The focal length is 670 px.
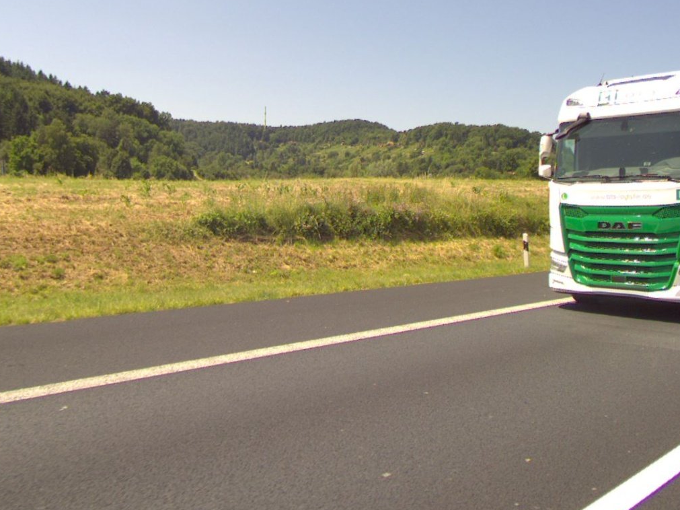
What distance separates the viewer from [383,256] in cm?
1996

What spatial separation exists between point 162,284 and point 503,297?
21.4ft

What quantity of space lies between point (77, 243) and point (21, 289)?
2.45m

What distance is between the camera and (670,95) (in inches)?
416

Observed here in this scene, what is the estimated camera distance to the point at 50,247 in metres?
13.3

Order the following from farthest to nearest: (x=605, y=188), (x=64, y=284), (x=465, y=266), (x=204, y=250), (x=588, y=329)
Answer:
(x=465, y=266)
(x=204, y=250)
(x=64, y=284)
(x=605, y=188)
(x=588, y=329)

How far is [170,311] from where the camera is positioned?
9745mm

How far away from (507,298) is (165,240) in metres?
7.77

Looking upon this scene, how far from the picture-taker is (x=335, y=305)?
35.8 feet

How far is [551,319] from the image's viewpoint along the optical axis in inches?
405

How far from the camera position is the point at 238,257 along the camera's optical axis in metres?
16.2

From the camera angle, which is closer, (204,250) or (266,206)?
(204,250)

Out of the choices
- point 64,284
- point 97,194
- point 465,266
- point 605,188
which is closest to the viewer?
point 605,188

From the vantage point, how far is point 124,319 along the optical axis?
8.83 metres

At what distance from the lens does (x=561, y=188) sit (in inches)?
457

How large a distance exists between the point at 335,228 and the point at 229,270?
5.44 metres

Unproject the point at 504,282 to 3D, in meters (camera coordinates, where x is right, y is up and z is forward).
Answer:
(3.53, -0.55, 15.37)

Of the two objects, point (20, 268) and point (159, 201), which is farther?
point (159, 201)

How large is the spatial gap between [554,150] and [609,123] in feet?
3.44

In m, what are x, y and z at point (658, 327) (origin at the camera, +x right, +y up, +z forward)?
(4.20, -0.91, 9.79)

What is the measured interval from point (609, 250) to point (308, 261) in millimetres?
8203

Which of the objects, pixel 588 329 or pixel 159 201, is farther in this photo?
pixel 159 201

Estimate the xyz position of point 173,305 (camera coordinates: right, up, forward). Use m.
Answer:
(-2.62, -0.78, 10.29)
